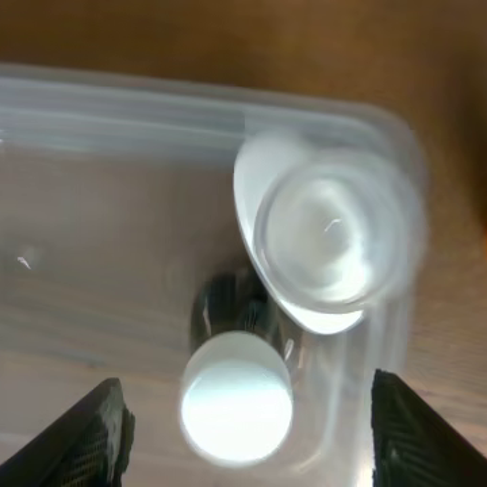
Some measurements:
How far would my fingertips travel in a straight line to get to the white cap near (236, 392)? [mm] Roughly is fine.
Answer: 22 mm
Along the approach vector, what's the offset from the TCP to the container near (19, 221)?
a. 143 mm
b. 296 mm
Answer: a. 143 mm
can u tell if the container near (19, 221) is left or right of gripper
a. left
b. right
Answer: a. left
